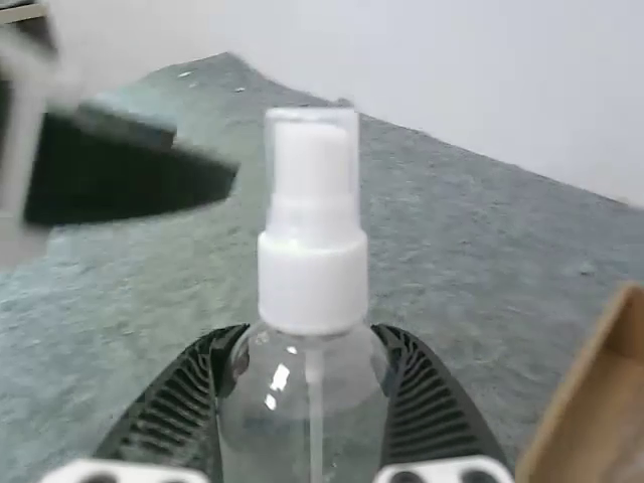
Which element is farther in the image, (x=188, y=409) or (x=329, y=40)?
(x=329, y=40)

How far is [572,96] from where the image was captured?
1.252 feet

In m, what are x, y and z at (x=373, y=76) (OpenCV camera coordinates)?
(0.046, -0.182, 0.499)

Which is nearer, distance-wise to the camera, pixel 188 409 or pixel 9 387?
pixel 188 409

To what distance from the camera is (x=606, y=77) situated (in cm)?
35.9

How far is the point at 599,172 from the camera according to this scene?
394 millimetres

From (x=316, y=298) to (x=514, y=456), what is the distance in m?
0.182

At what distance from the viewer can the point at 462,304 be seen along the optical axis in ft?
0.975

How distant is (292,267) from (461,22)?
1.297 feet

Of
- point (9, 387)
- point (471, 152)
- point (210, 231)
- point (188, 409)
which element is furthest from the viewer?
point (471, 152)

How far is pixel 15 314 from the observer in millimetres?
280

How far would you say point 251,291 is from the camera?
0.296 m

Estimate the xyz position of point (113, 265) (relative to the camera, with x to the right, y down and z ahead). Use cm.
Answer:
(-14.9, 1.5, 31.1)

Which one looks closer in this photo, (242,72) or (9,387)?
(9,387)

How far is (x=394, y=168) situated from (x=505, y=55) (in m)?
0.136

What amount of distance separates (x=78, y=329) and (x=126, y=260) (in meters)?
0.059

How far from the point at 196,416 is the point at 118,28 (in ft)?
2.855

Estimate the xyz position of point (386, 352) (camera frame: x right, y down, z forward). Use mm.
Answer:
(14, 27, 111)

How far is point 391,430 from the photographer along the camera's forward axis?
0.088 m

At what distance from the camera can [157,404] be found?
89mm

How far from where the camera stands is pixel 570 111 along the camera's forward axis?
0.387 metres

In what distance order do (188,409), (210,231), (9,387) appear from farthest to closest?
(210,231), (9,387), (188,409)

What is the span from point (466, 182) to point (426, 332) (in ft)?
0.581
